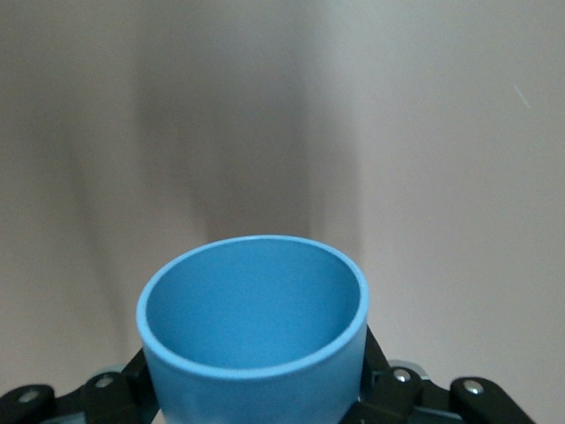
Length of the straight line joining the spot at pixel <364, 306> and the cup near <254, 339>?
About 70 millimetres
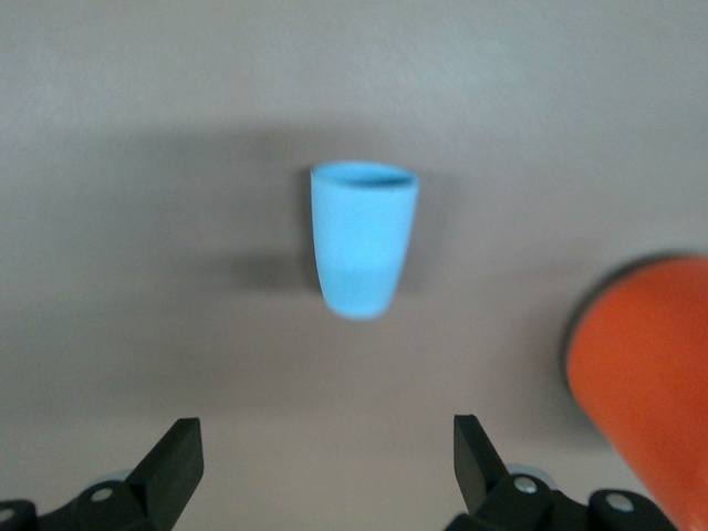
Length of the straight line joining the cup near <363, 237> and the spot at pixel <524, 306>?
About 176 millimetres
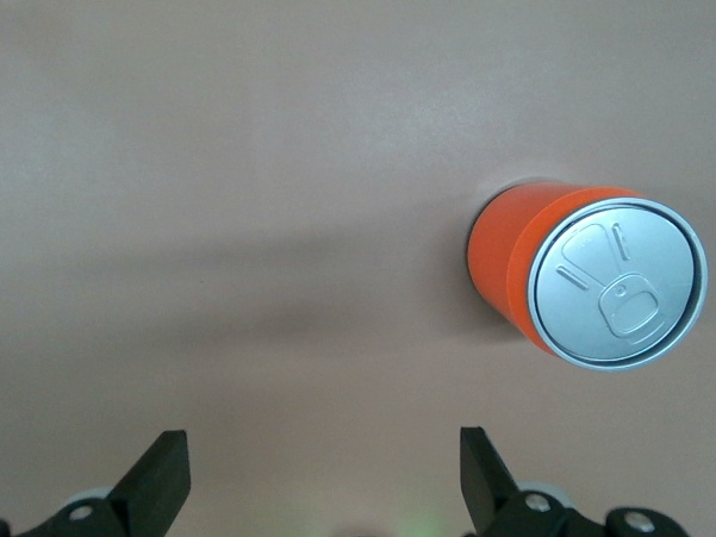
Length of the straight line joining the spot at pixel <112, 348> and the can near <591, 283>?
About 612 millimetres
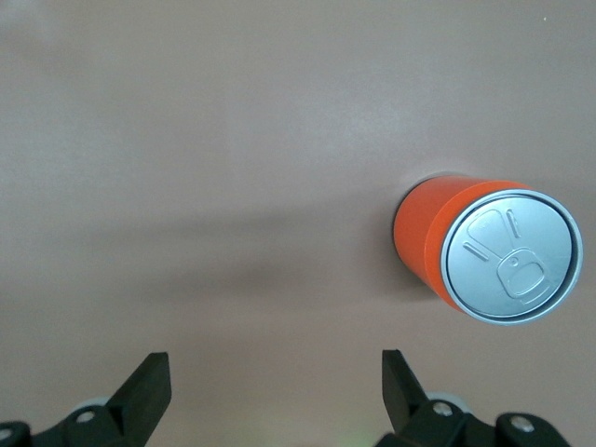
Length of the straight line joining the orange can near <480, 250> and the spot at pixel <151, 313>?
About 551 millimetres
